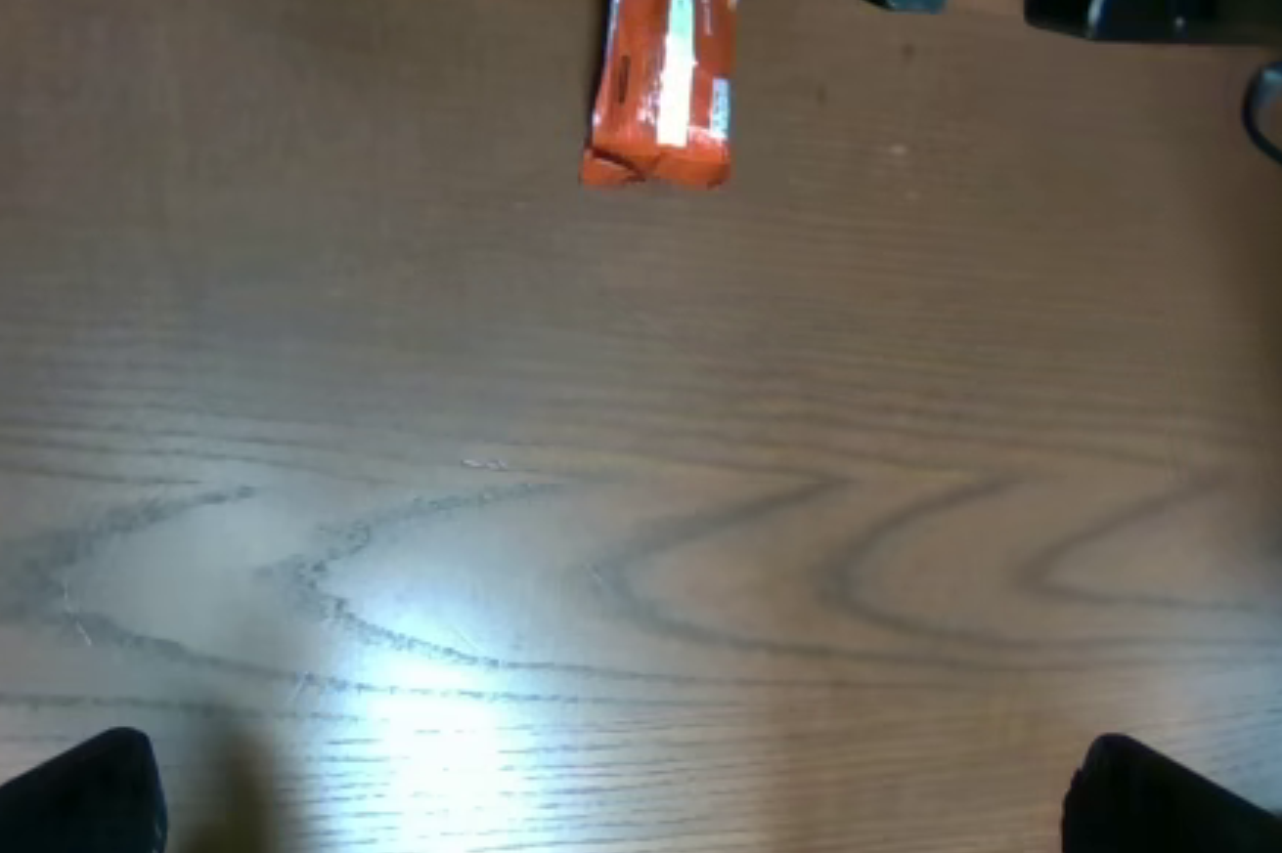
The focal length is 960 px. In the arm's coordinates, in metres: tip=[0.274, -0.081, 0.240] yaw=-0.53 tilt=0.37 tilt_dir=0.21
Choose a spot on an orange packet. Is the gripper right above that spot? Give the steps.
Orange packet: pixel (664, 95)
Going straight down, the gripper lands at: (405, 398)
Error right in the picture ≈ 0.083 m
Error up in the picture ≈ 0.102 m
Picture right, in the arm's axes = (cos(yaw), sin(yaw)) = (cos(-0.53), sin(-0.53)) = (0.863, -0.506)
Picture up, in the arm's axes = (-sin(yaw), cos(yaw)) = (0.506, 0.863)
Move = error right × picture right + error up × picture up = 0.083 × (0.863, -0.506) + 0.102 × (0.506, 0.863) = (0.123, 0.046) m
Goal = tip + move = (0.274, -0.081) + (0.123, 0.046) = (0.397, -0.035) m
Length of the move = √(0.123² + 0.046²) = 0.131 m
Lined up (within 0.02 m)? 0.131 ≥ 0.02, so no
